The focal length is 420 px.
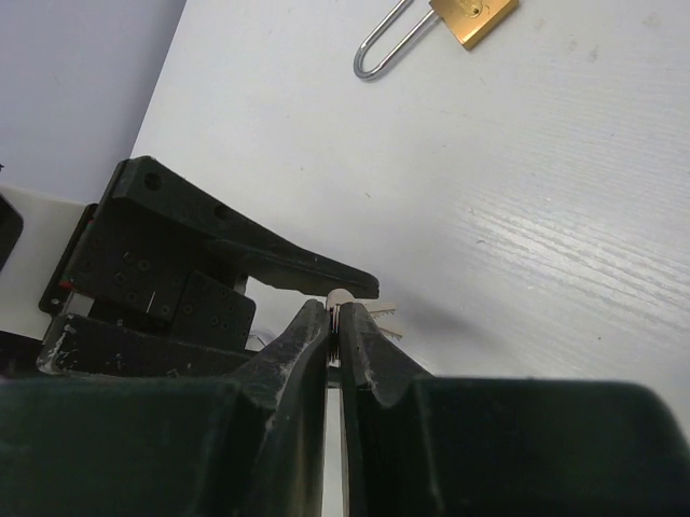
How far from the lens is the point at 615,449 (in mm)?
30

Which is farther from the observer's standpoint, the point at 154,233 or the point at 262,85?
the point at 262,85

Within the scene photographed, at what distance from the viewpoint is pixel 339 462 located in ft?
1.072

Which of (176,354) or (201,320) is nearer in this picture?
(176,354)

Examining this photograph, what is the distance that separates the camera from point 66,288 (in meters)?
0.166

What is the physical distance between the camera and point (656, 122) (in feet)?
0.766

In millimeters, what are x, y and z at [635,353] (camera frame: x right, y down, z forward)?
(155, 52, 221)

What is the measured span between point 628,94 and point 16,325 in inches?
12.91

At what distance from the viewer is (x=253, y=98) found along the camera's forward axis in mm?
489

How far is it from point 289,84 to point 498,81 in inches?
9.24

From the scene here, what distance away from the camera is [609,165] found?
9.62 inches

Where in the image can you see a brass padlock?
(471, 15)

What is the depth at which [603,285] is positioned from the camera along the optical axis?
0.774 feet

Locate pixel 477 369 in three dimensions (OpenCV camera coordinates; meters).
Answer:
(0.087, 0.074, 0.272)

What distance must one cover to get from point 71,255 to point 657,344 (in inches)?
10.94

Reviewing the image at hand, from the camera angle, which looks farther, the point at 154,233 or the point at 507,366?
the point at 507,366

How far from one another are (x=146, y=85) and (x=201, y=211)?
0.636m

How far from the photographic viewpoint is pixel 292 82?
1.471 feet
